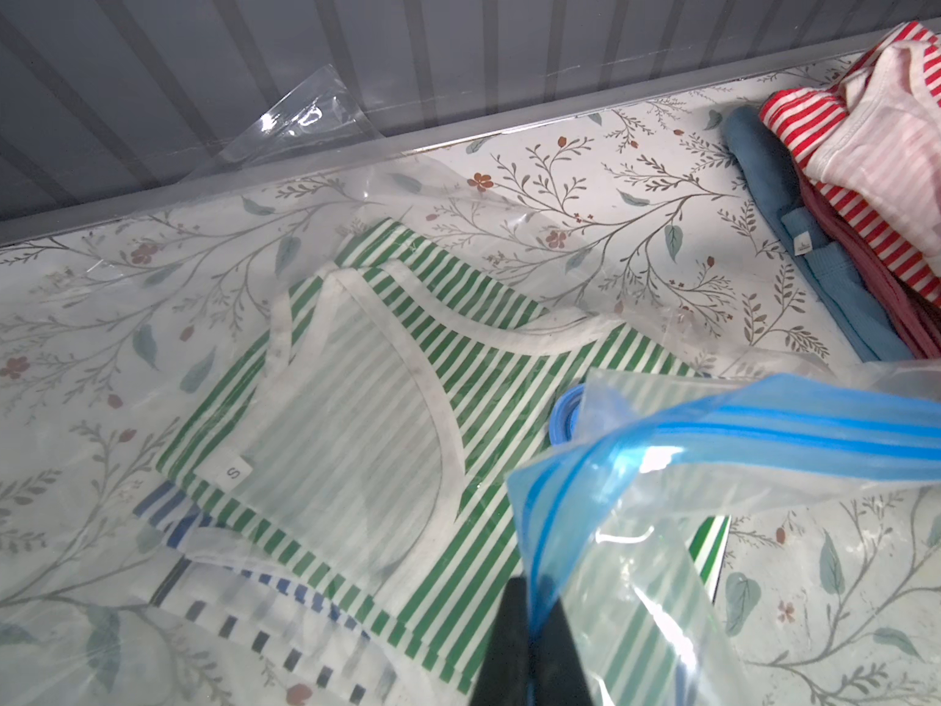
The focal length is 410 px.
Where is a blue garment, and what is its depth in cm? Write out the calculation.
Position in the image: (827, 268)
Edges: (731, 113), (885, 360)
Size in the image = sqrt((885 - 731)^2 + (360 - 113)^2) = 291 px
Real size: about 21.7 cm
Depth = focal length * real size / size in the image = 410 * 21.7 / 291 = 30.6 cm
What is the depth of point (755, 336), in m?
0.286
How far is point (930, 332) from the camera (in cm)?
26.6
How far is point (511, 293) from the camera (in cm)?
28.7
